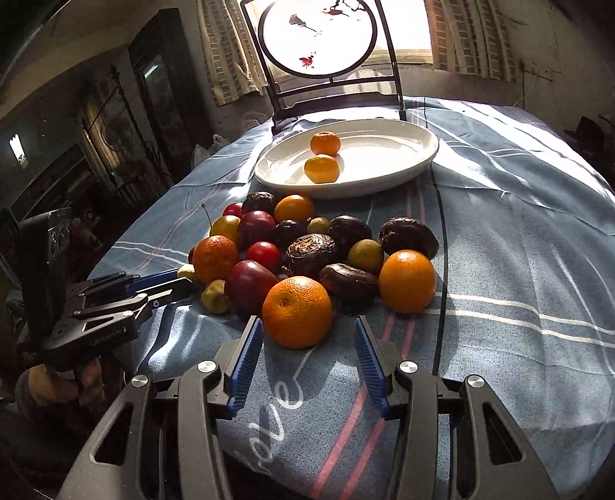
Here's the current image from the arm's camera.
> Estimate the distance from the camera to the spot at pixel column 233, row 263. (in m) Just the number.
0.197
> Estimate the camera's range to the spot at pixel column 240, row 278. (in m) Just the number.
0.158
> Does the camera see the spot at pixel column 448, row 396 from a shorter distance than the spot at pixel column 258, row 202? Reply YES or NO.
YES.
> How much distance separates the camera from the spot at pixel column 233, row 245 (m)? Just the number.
0.205
